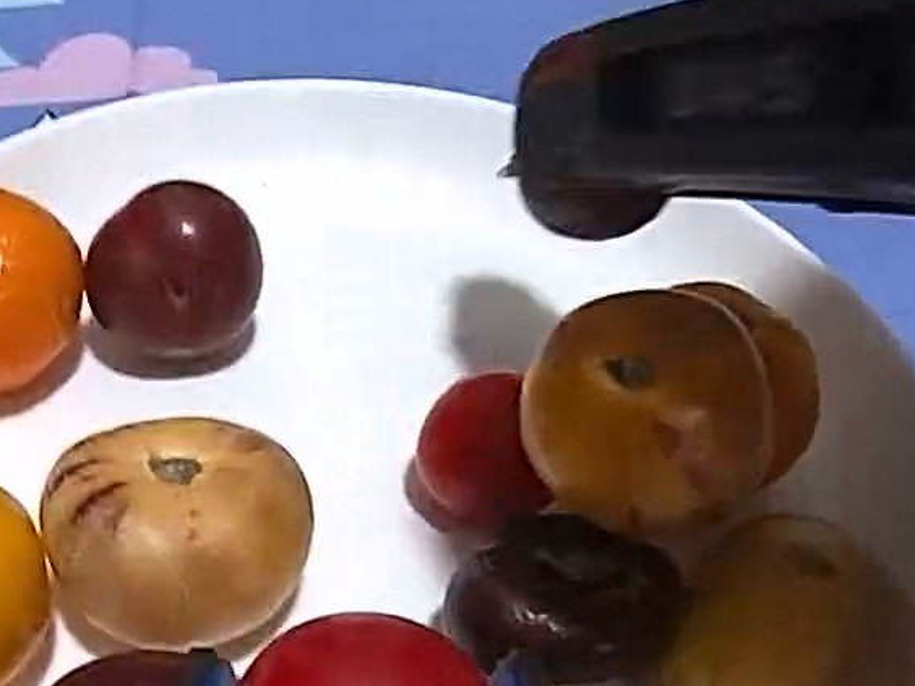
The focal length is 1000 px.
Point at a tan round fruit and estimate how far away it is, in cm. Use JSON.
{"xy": [648, 390], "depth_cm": 15.5}
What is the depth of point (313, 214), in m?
0.27
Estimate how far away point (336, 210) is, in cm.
26.9
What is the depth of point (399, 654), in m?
0.11
